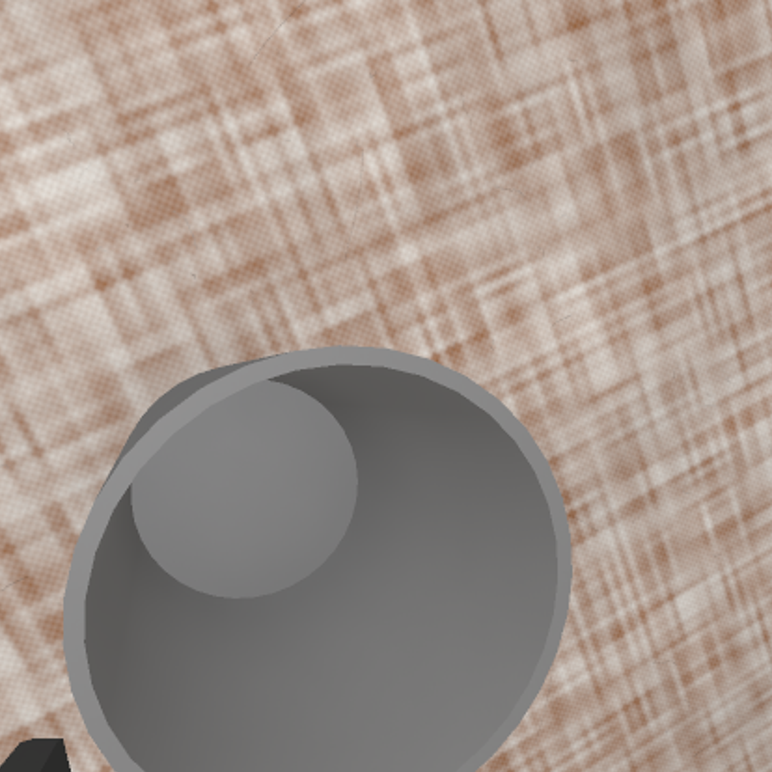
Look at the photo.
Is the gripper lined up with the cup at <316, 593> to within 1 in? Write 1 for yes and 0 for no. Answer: 0
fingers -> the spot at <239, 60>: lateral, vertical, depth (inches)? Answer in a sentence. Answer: To touch the spot at <239, 60>, the robot must shift its gripper 2.2 in left, 2.3 in up and 6.0 in forward.
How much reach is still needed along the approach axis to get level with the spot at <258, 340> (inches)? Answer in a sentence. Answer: For the fingertips to be even with the spot at <258, 340>, the arm must advance 5.3 in.
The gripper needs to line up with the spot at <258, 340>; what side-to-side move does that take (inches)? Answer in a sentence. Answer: Lining my fingers up with the spot at <258, 340> takes a sideways move of 2.2 in left.
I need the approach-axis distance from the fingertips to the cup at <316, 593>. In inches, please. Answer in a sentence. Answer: Looking down the gripper's axis, the fingertips are behind the cup at <316, 593> by 4.4 in.
